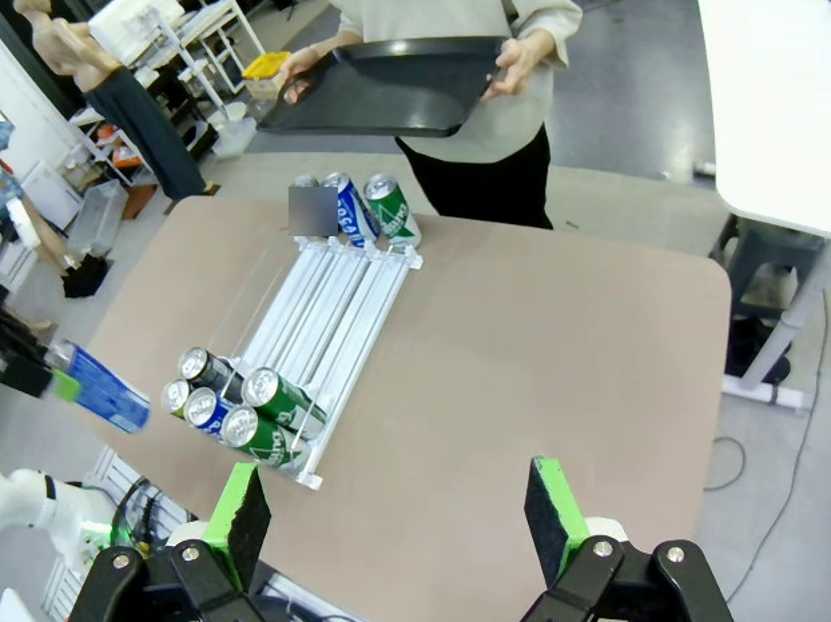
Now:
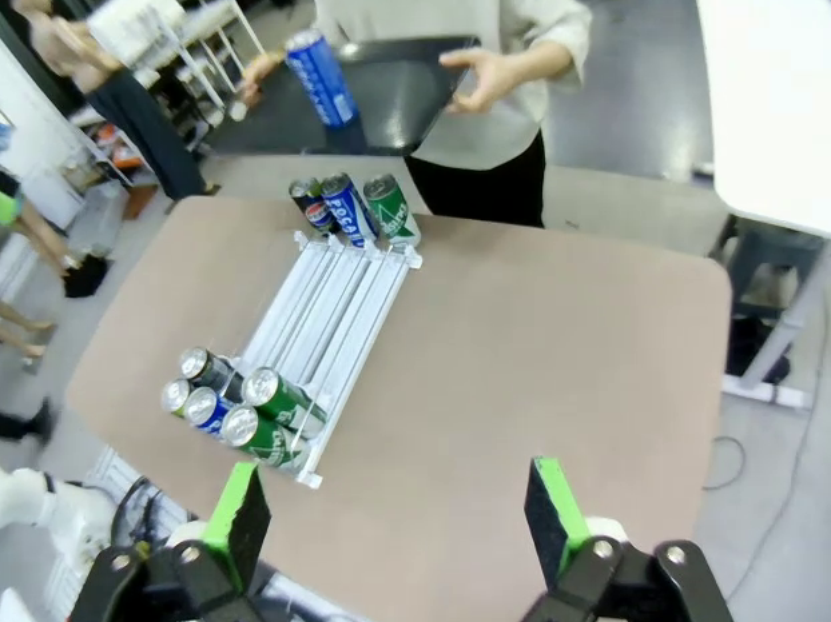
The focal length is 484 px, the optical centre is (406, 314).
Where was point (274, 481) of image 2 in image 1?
[274, 481]
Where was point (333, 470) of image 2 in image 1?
[333, 471]
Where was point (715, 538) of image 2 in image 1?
[715, 539]
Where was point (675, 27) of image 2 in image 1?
[675, 27]
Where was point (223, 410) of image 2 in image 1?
[223, 411]
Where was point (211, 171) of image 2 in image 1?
[210, 171]
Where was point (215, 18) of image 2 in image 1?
[215, 18]
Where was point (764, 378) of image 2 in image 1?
[764, 378]
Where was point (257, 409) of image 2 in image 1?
[256, 409]
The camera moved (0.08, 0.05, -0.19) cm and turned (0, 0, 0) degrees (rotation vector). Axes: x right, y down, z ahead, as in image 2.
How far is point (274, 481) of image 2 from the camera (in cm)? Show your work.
Same point in image 1: (274, 481)
Lens distortion: too large to triangulate
Estimated depth: about 63.8 cm
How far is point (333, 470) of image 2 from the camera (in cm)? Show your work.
Same point in image 1: (333, 471)
Lens distortion: small
With the camera's turn undone = (333, 471) rotated by (0, 0, 0) degrees = (333, 471)
Disparity in y = 471 - 470 = 1 px, too small to triangulate
Estimated depth: about 62.0 cm
